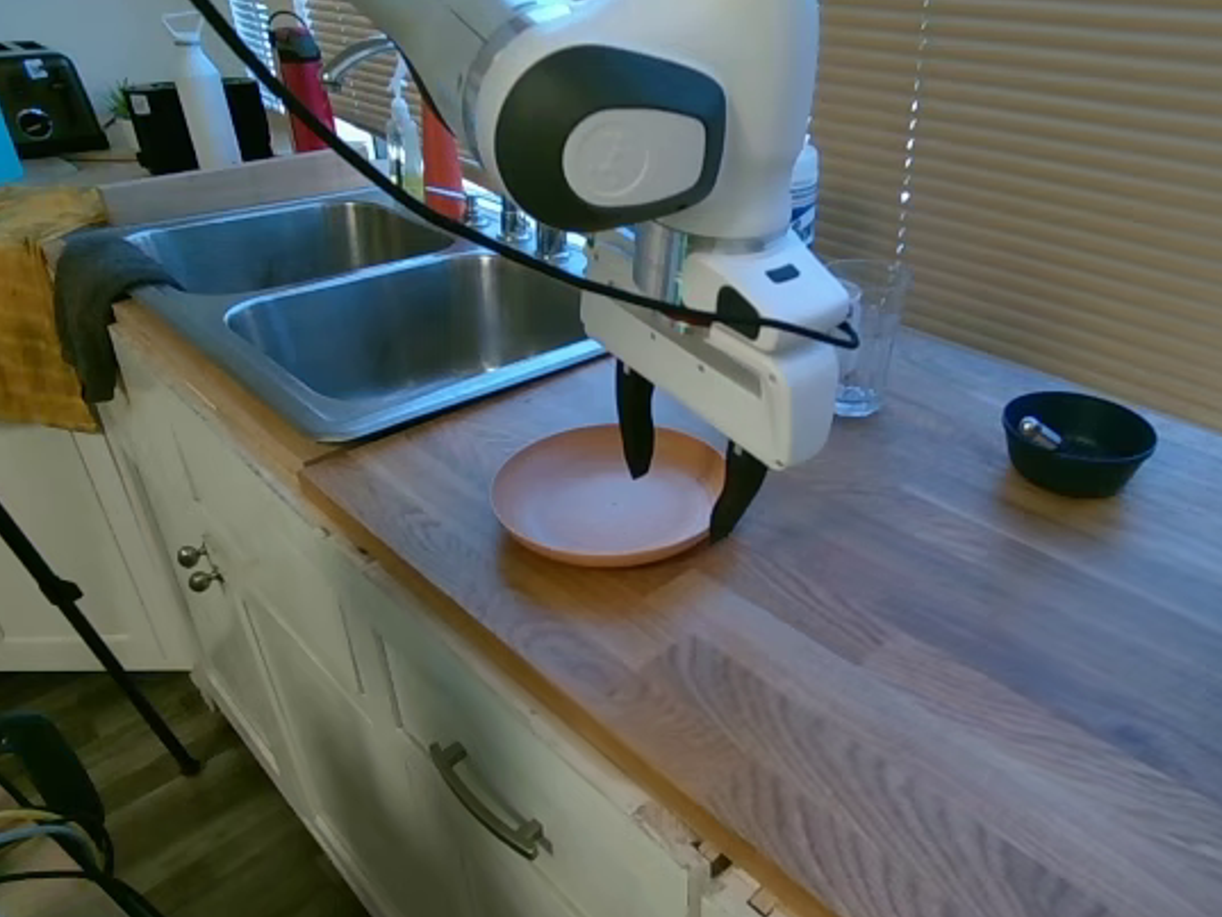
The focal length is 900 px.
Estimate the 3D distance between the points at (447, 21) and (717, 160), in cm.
15.4
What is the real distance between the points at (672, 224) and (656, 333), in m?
0.094
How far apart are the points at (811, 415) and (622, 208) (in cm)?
15.7
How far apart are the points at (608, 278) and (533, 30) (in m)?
0.198
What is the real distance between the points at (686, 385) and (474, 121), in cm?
20.0
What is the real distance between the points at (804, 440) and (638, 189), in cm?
16.8
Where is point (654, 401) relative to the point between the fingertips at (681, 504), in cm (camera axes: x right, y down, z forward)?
-1.9, -7.1, -1.5
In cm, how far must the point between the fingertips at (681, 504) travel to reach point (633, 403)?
7.9
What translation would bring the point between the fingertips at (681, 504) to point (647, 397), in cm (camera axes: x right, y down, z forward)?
-2.3, -7.4, -2.3
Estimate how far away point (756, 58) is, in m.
0.416
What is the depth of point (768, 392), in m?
0.498
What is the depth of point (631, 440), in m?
0.633
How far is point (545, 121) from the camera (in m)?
0.381
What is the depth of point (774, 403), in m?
0.493
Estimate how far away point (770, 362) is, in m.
0.476
